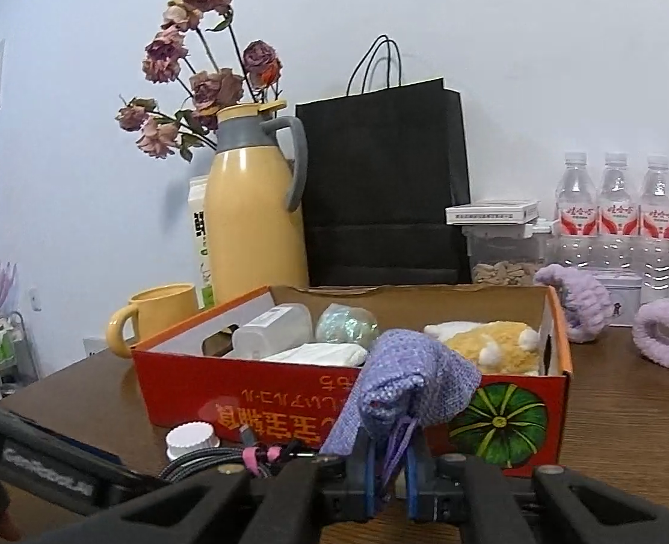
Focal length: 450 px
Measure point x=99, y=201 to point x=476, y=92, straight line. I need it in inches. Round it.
40 in.
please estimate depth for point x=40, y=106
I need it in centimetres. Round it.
124 cm.
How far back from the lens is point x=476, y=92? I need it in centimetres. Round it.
64 cm.
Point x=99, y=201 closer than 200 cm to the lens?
Yes.
